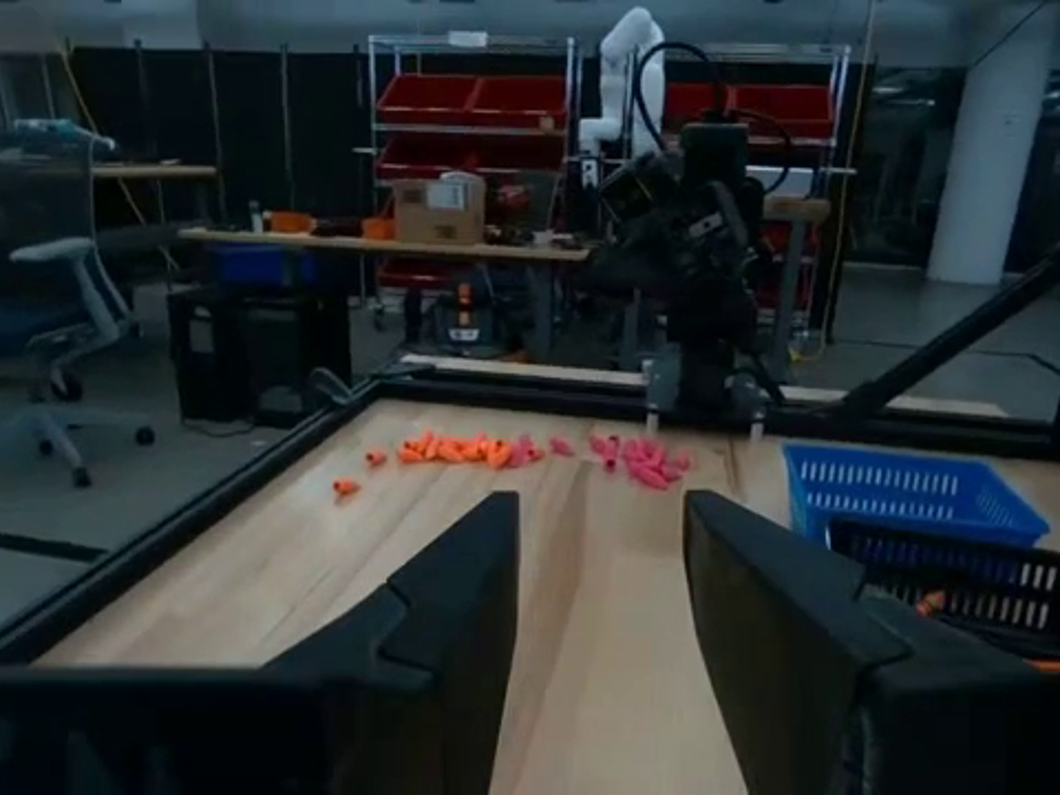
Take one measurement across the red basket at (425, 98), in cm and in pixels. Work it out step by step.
Physical size ~ 47.3 cm
Edges: (381, 97), (469, 100)
Size in pixels = sqrt((469 - 381)**2 + (100 - 97)**2) = 88 px
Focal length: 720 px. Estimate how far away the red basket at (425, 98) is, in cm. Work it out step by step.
Distance from the camera = focal length * physical size / size in pixels = 720 * 47.3 / 88 = 387.0 cm
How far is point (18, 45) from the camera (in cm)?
464.5
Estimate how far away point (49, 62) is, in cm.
470.4
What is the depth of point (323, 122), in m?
4.519
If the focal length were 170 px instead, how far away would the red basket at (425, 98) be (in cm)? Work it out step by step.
Distance from the camera = focal length * physical size / size in pixels = 170 * 47.3 / 88 = 91.4 cm
